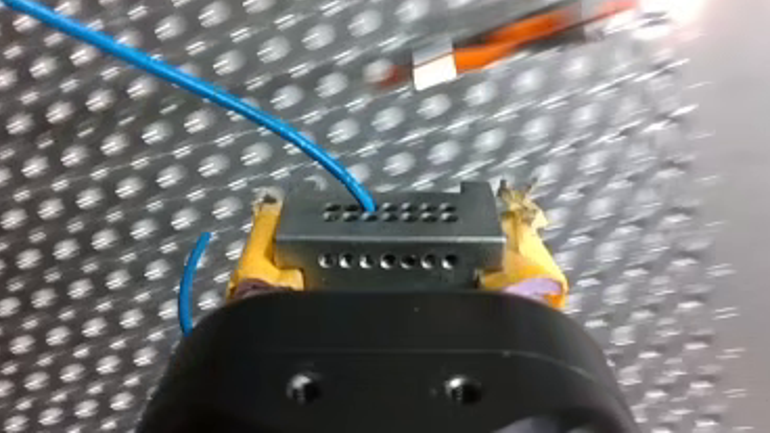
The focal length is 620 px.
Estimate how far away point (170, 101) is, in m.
0.27
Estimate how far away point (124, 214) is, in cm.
28.8
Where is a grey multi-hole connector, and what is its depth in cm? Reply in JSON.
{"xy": [421, 243], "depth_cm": 12.4}
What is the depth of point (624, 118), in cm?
25.7
